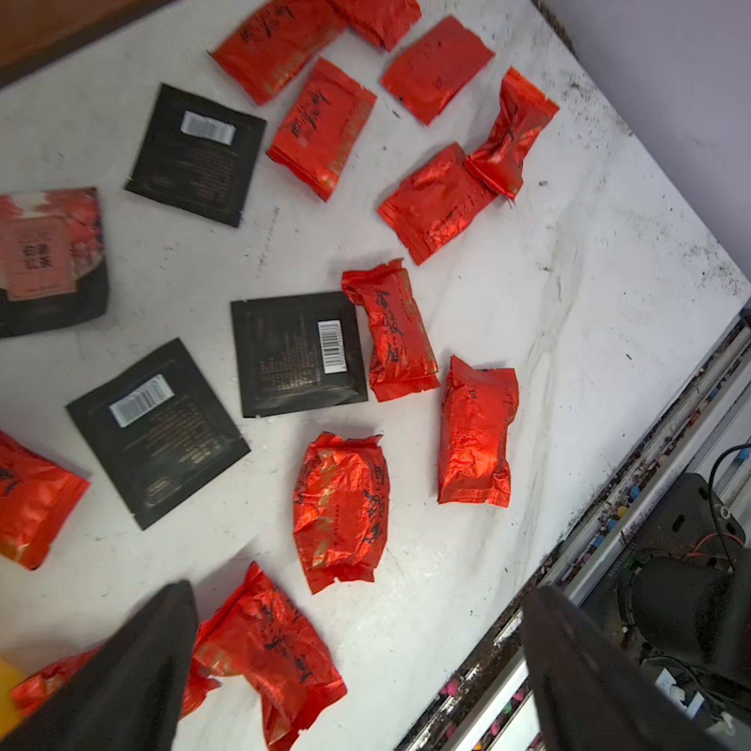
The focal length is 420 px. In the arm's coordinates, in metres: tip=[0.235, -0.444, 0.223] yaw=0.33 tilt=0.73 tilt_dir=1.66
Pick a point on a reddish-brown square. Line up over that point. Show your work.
Reddish-brown square: at (34, 260)
Going straight down, the gripper lands at: (304, 526)
Offset right in the picture ≈ -0.178 m
Offset up in the picture ≈ 0.156 m
Picture right, in the arm's axes = (cos(yaw), sin(yaw)) = (cos(0.33), sin(0.33)) = (0.946, 0.324)
Picture up, in the arm's axes = (-sin(yaw), cos(yaw)) = (-0.324, 0.946)
Move = offset right × picture right + offset up × picture up = -0.178 × (0.946, 0.324) + 0.156 × (-0.324, 0.946) = (-0.219, 0.090) m
Target = tip + move = (0.235, -0.444) + (-0.219, 0.090) = (0.016, -0.354) m
Distance to move = √((-0.219)² + 0.090²) = 0.237 m
Lined up to begin with (within 0.02 m)? 0.237 ≥ 0.02, so no
